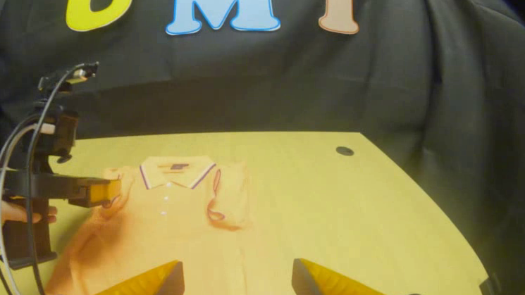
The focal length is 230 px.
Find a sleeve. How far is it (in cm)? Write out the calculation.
Position in the image: (227, 189)
Endpoints: (207, 196), (248, 195)
Span in pixels = √((248 - 207)² + (196 - 195)²) = 41 px
Physical span ≈ 7.3 cm
Distance = focal length · physical span / span in pixels = 230 · 7.3 / 41 = 41.0 cm
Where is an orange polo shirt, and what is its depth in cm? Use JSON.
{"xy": [177, 217], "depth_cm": 36.3}
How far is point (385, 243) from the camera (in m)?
0.30
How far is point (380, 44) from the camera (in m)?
0.52
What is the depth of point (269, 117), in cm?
67.5
